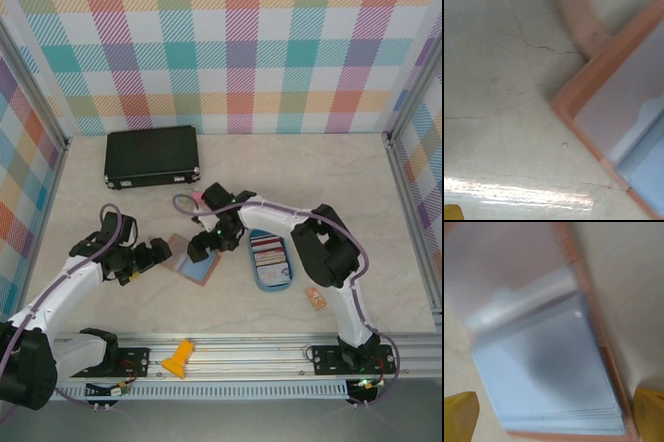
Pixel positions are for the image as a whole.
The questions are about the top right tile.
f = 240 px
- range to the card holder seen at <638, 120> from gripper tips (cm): 10.4
